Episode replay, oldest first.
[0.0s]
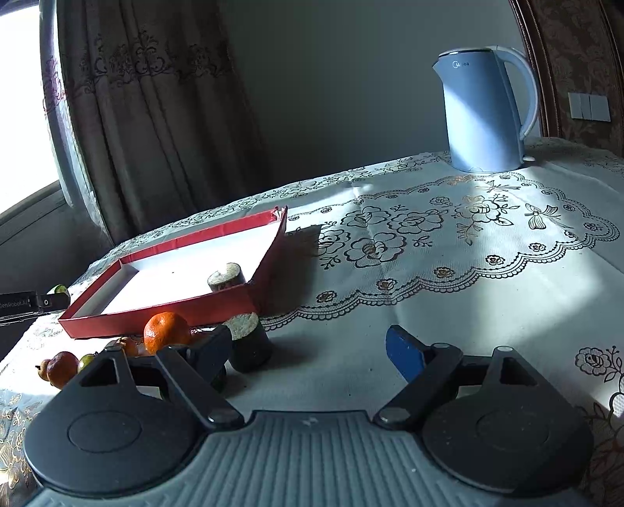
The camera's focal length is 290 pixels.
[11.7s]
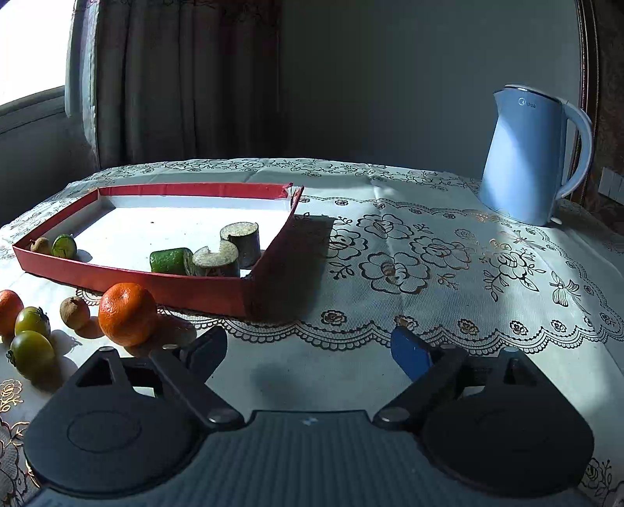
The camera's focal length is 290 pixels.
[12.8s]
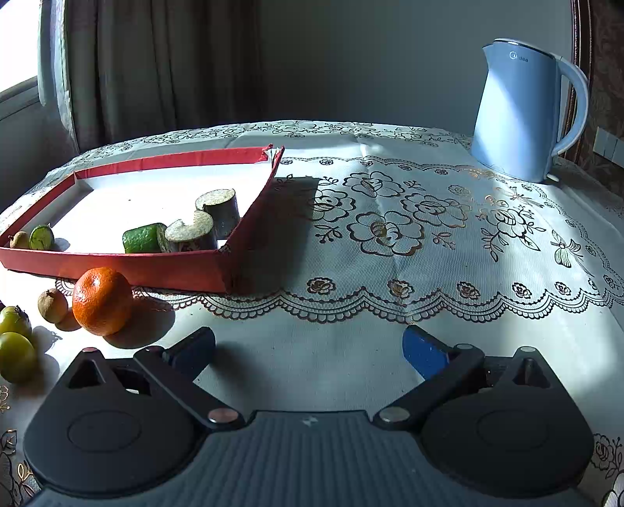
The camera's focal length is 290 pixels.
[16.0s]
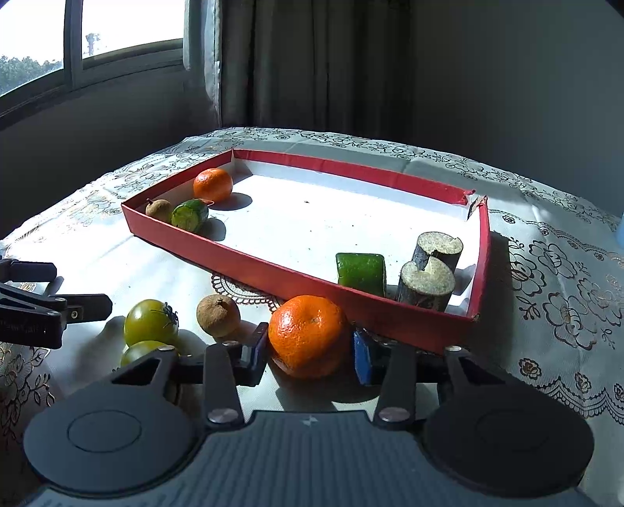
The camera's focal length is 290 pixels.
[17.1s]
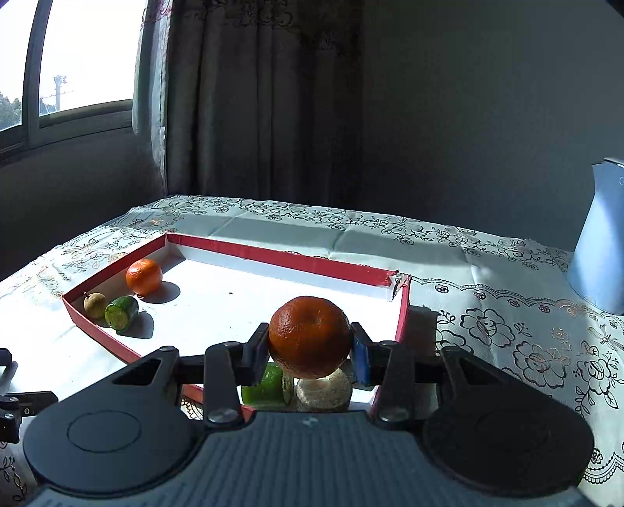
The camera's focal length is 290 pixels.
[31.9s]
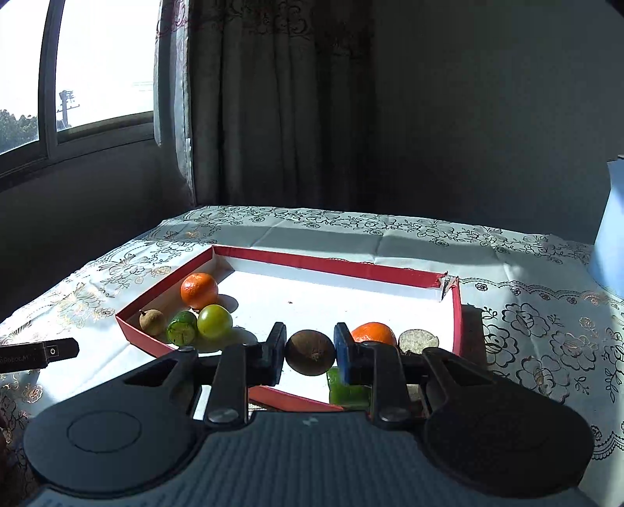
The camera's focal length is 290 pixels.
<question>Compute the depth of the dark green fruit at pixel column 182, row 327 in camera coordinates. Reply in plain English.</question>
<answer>0.253 m, roughly.</answer>
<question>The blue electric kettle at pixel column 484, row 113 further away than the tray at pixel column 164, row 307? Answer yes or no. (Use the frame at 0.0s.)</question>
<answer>yes</answer>
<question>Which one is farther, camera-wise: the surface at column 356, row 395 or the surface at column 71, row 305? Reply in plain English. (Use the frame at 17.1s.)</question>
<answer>It's the surface at column 71, row 305.</answer>
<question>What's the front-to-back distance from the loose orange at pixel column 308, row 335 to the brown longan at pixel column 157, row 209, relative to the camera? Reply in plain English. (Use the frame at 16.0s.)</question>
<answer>by 0.122 m</answer>
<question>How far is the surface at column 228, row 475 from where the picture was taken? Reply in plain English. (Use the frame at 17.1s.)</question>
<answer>0.039 m or so.</answer>
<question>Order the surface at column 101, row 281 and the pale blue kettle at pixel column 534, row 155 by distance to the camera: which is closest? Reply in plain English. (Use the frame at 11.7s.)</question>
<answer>It looks like the surface at column 101, row 281 is nearer.</answer>
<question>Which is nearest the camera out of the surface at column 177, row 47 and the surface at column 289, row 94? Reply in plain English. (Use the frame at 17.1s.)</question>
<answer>Closer: the surface at column 177, row 47</answer>
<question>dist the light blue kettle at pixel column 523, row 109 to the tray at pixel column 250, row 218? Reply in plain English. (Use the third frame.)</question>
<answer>Estimated: 0.435 m.</answer>
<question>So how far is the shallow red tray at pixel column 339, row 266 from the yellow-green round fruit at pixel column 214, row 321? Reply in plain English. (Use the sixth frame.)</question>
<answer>The distance is about 0.161 m.</answer>
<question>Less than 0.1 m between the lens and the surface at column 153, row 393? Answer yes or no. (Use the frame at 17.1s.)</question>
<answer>yes</answer>
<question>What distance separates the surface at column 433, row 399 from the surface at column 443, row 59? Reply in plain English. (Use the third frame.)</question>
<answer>About 1.291 m.</answer>
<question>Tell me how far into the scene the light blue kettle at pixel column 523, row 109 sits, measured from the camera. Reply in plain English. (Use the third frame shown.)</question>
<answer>Somewhere near 0.313 m.</answer>
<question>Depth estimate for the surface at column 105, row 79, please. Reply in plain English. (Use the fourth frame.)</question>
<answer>I'd estimate 0.575 m.</answer>
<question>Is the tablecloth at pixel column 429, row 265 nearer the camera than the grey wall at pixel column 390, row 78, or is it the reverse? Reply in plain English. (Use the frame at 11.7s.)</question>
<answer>Closer: the tablecloth</answer>
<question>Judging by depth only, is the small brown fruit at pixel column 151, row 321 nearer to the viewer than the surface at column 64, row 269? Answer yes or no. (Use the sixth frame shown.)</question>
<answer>yes</answer>
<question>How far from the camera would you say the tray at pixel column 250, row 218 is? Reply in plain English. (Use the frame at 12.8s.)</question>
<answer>Depth: 0.206 m.</answer>
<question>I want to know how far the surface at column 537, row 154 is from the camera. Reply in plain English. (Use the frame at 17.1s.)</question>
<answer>The camera is 0.840 m from the surface at column 537, row 154.</answer>
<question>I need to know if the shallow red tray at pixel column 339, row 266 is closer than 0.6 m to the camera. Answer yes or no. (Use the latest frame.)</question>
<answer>yes</answer>
